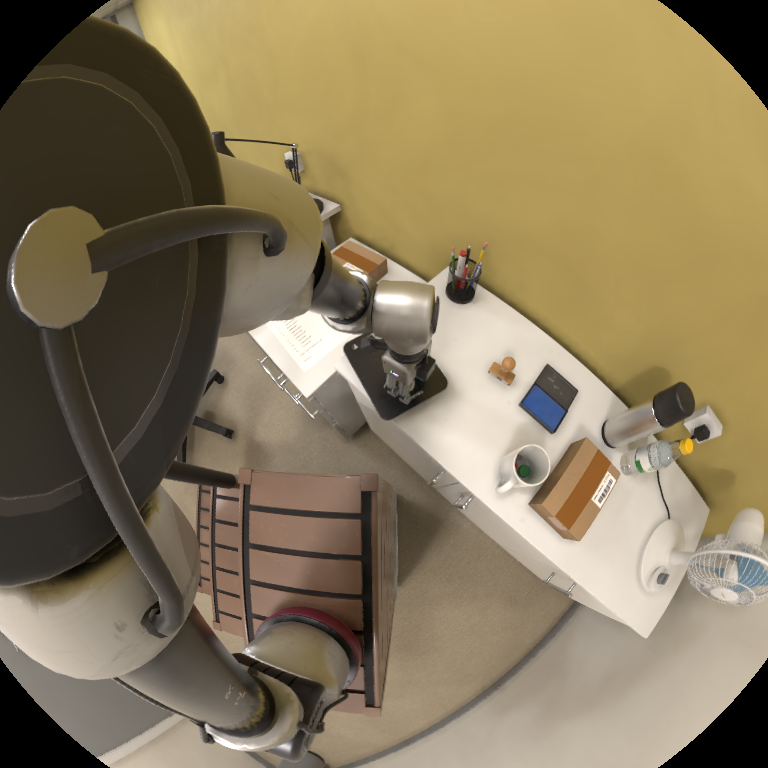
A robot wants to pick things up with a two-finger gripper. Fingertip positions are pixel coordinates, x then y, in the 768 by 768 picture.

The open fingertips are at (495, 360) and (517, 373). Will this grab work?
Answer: Yes

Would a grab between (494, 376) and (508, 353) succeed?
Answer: Yes

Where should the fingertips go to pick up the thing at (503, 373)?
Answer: [[494, 360], [518, 375]]

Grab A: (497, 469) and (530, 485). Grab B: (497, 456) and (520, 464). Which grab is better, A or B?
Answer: B

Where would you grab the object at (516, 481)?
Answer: [[509, 447], [510, 493]]

